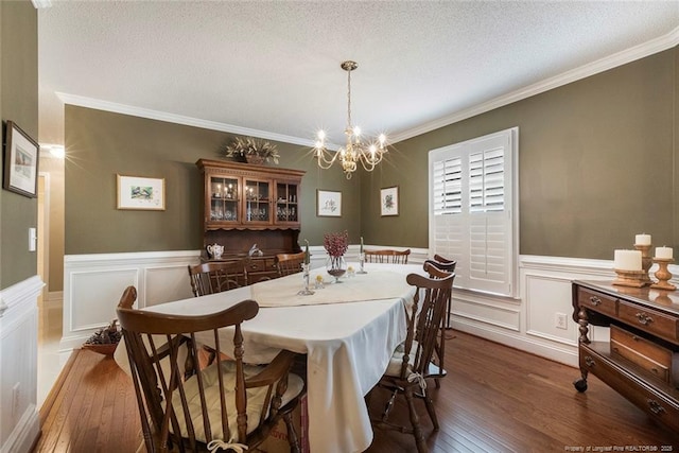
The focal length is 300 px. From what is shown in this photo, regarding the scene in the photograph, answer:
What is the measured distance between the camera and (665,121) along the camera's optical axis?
2182 mm

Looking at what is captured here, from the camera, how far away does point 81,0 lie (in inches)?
70.7

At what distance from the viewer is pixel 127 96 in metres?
3.05

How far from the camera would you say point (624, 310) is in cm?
183

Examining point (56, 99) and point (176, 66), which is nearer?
point (176, 66)

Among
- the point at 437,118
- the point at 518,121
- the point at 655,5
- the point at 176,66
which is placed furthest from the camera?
the point at 437,118

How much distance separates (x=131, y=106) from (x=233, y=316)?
137 inches

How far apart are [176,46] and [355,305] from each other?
225 cm

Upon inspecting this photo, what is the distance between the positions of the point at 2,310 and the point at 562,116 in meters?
4.07

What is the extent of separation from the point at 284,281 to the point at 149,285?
6.93 ft

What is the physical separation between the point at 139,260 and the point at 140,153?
122 centimetres

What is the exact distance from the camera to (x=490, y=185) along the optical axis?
323 cm

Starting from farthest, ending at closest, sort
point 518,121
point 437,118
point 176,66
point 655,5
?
1. point 437,118
2. point 518,121
3. point 176,66
4. point 655,5

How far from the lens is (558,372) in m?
2.53

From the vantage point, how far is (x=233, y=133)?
13.1ft

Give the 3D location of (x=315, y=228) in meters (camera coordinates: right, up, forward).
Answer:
(-0.37, -0.03, 4.68)

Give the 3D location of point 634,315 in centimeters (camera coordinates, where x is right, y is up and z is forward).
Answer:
(173, -52, 175)

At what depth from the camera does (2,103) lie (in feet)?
4.61

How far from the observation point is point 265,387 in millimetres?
1258

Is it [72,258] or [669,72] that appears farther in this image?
[72,258]

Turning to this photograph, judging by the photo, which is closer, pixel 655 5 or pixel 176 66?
pixel 655 5

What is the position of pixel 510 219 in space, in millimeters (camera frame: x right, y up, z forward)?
(1754, 76, 3066)

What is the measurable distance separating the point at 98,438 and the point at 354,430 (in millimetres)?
1699
